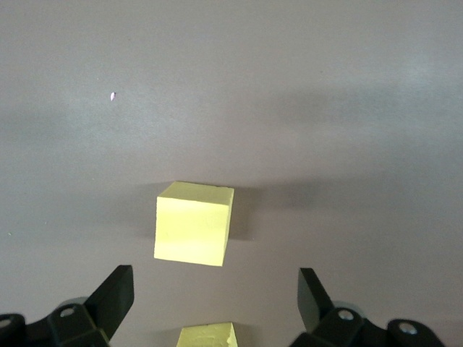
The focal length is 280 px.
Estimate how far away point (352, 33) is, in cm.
26.2
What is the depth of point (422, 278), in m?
0.313
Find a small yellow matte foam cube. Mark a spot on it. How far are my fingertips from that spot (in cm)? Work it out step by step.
Where the fingertips would meet: at (216, 282), depth ≈ 16.4 cm
Small yellow matte foam cube: at (193, 212), depth ≈ 24.6 cm
Ahead = object depth - fingertip depth = 24.6 - 16.4 = 8.2 cm
Right of the fingertips ≈ -2.5 cm
Down from the fingertips ≈ -3.0 cm
Total distance = √(ahead² + right² + down²) = √(8.2² + (-2.5)² + (-3.0)²) = 9.1 cm
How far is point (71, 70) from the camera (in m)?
0.280
